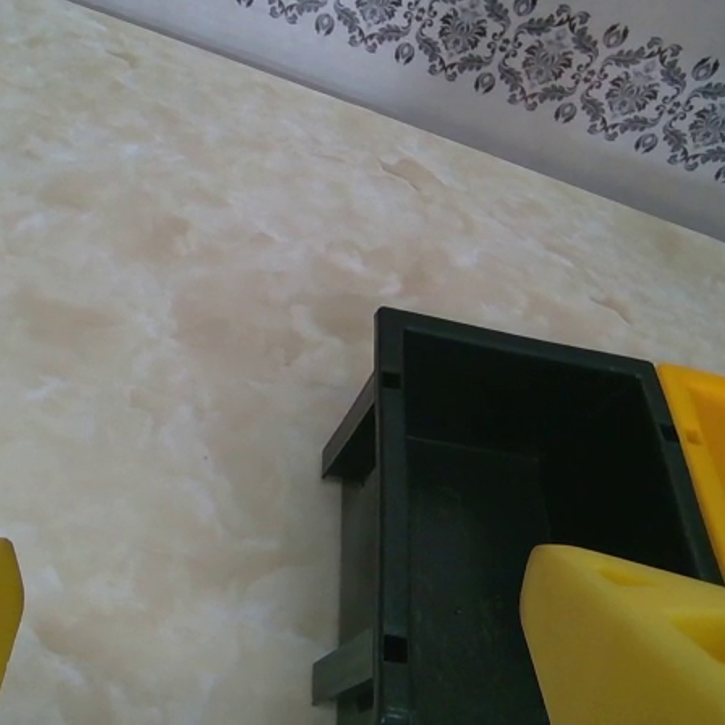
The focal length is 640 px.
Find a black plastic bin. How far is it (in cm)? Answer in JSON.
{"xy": [484, 445], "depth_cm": 30.0}
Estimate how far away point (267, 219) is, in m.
0.380
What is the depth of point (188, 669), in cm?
23.2
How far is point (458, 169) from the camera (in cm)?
44.7
